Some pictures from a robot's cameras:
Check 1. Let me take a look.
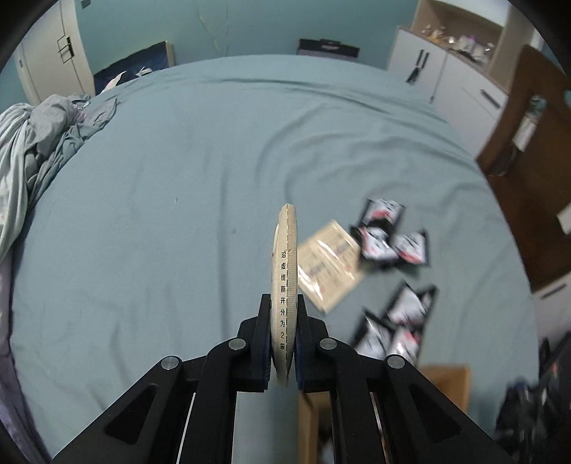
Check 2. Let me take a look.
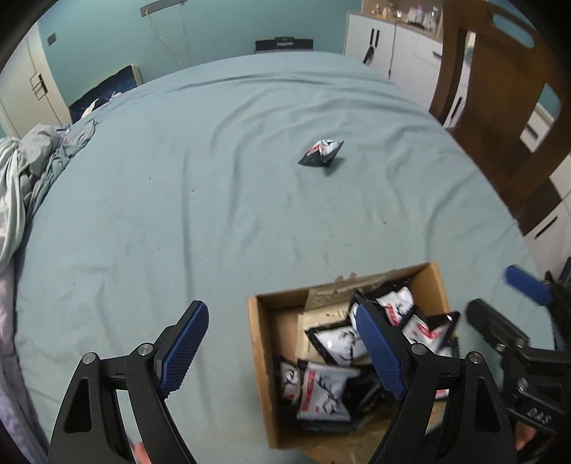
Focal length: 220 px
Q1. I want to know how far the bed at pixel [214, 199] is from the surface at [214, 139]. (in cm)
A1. Estimated: 15.6 cm.

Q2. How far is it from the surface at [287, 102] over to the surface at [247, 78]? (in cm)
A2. 23.0 cm or so.

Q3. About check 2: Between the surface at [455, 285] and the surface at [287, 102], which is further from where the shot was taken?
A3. The farther one is the surface at [287, 102].

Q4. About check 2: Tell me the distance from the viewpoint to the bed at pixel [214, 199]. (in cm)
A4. Close to 31.0 cm.

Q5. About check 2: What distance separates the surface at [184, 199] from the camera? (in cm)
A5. 31.2 cm, roughly.

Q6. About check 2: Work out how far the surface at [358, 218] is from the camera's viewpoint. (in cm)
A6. Depth: 29.3 cm.

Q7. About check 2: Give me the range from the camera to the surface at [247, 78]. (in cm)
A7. 53.3 cm.

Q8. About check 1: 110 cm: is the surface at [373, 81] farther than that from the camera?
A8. no

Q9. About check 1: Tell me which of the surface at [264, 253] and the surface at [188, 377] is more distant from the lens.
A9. Probably the surface at [264, 253].

